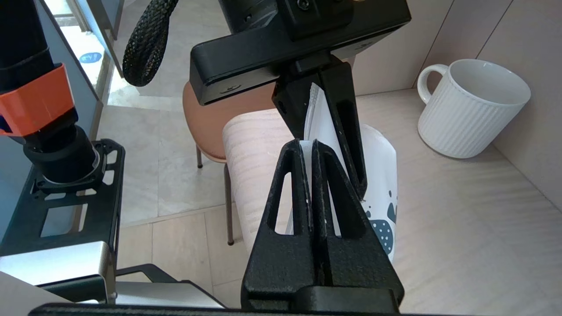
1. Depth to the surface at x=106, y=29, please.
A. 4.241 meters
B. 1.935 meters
B. 1.935 meters
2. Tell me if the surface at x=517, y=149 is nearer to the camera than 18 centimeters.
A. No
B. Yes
A. No
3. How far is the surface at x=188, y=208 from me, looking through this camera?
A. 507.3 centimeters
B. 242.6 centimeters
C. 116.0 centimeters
C. 116.0 centimeters
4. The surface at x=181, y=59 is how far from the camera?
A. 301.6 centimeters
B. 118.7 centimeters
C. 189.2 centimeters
C. 189.2 centimeters
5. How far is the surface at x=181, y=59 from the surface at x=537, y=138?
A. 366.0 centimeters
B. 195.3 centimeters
B. 195.3 centimeters
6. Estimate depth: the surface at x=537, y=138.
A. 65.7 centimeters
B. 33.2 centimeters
B. 33.2 centimeters
